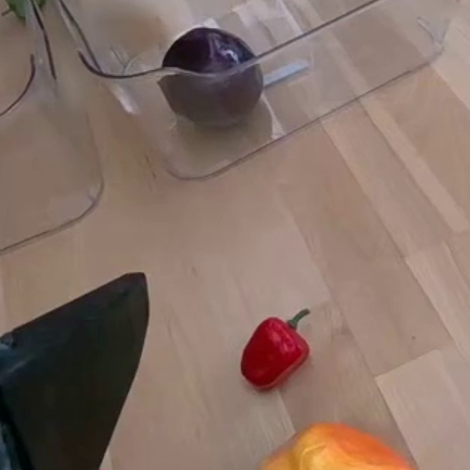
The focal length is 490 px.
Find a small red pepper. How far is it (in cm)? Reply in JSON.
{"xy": [277, 348], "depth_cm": 24.3}
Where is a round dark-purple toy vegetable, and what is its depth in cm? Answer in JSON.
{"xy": [213, 100], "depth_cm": 29.2}
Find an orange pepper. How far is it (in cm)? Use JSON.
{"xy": [332, 452], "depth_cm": 18.3}
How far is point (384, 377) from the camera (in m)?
0.253
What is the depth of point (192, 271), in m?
0.298
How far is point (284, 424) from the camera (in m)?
0.247
